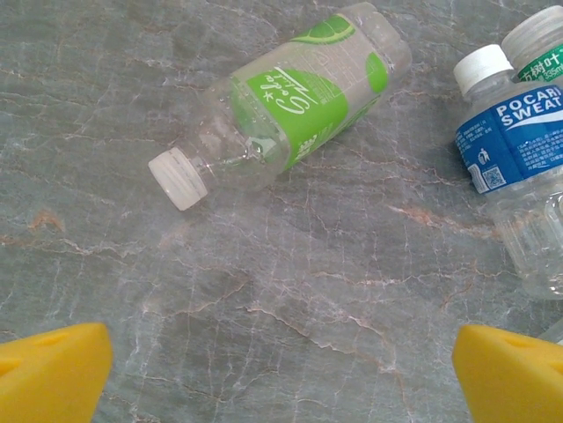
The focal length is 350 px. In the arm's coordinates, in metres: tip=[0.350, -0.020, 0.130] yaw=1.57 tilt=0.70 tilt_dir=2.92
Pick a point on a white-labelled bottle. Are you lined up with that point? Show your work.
White-labelled bottle: pixel (270, 114)
Where the gripper would land if it went straight down: (247, 315)
Error right in the image: about 0.006 m
Error up in the image: about 0.102 m
Image right, in the arm's axes = (cos(yaw), sin(yaw)) = (cos(1.57), sin(1.57)) = (0.001, 1.000)
Image up, in the arm's axes = (-sin(yaw), cos(yaw)) = (-1.000, 0.001)
Move = error right * image right + error up * image up = 0.006 * (0.001, 1.000) + 0.102 * (-1.000, 0.001) = (-0.102, 0.006) m
Target = tip + move = (0.350, -0.020) + (-0.102, 0.006) = (0.248, -0.014) m
Distance to move = sqrt((-0.102)^2 + 0.006^2) = 0.102 m
Lined up (within 0.02 m)? 0.102 >= 0.02, so no
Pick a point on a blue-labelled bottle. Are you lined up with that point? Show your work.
Blue-labelled bottle: pixel (508, 137)
Where the gripper would land if it went straight down: (247, 315)
Error right in the image: about 0.145 m
Error up in the image: about 0.099 m
Image right, in the arm's axes = (cos(yaw), sin(yaw)) = (cos(1.57), sin(1.57)) = (0.001, 1.000)
Image up, in the arm's axes = (-sin(yaw), cos(yaw)) = (-1.000, 0.001)
Move = error right * image right + error up * image up = 0.145 * (0.001, 1.000) + 0.099 * (-1.000, 0.001) = (-0.099, 0.145) m
Target = tip + move = (0.350, -0.020) + (-0.099, 0.145) = (0.251, 0.125) m
Distance to move = sqrt((-0.099)^2 + 0.145^2) = 0.176 m
Lined up (within 0.02 m)? 0.176 >= 0.02, so no
